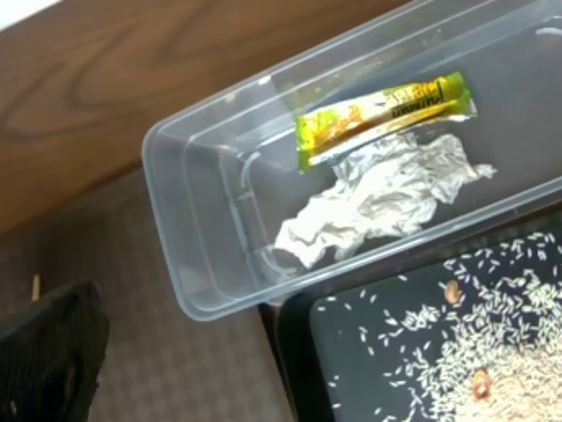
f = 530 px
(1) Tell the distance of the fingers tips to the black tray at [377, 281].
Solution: 31.0 cm
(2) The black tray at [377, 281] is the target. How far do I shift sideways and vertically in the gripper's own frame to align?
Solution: 1.1 cm right / 19.2 cm down
